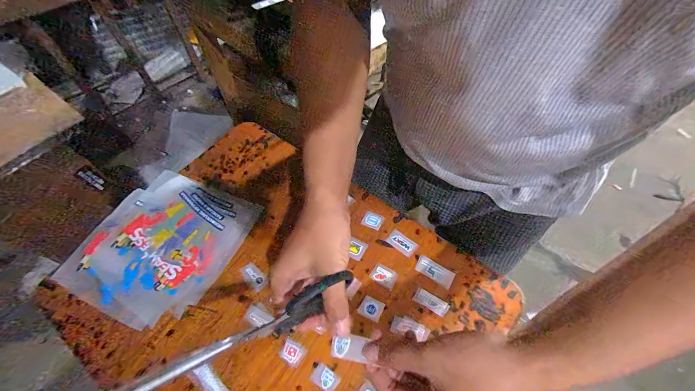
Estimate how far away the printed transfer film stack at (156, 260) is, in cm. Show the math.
Opposite edges: (50, 278), (262, 207)
True size ≈ 36.6 cm
Size in the image = sqrt((262 - 50)^2 + (278 - 207)^2) = 224 px
Focal length ≈ 300 px
Depth = focal length * true size / size in the image = 300 * 36.6 / 224 = 49.0 cm
